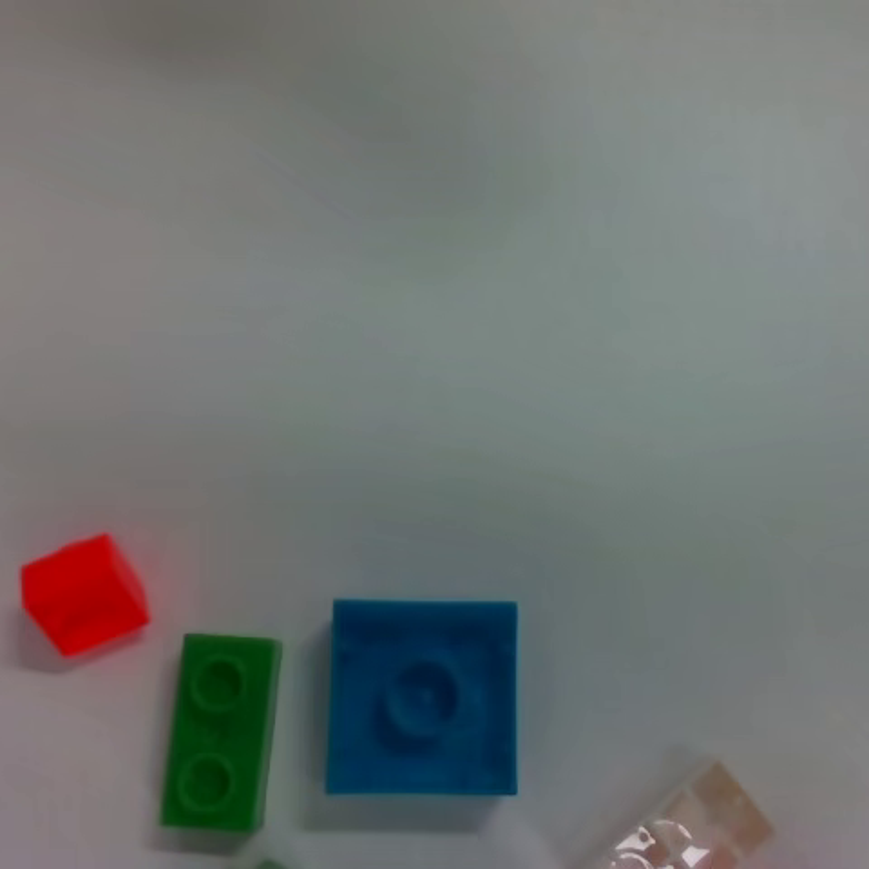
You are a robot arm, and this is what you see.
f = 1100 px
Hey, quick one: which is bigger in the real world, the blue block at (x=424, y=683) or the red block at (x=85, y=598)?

The blue block

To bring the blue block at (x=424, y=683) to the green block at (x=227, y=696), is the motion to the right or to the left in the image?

Left

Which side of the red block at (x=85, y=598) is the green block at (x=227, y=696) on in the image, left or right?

Right

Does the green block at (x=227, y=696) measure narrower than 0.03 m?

Yes

